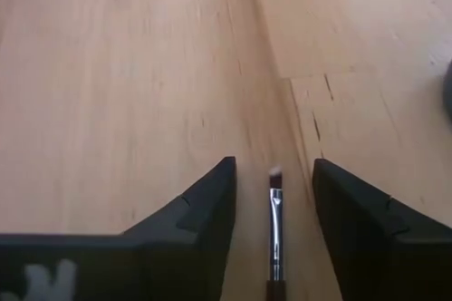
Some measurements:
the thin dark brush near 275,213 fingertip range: 0.5 inches
